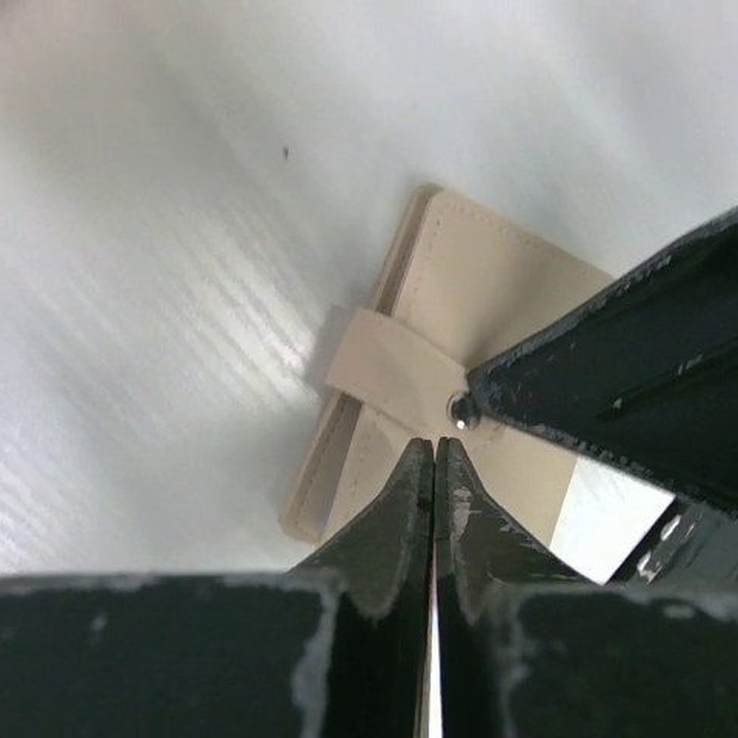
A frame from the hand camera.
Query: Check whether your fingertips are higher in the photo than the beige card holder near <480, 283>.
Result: no
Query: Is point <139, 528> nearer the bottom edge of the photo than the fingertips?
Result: yes
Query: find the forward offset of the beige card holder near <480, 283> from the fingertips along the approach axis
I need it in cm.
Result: 4.9
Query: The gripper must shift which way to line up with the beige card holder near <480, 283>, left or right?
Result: right
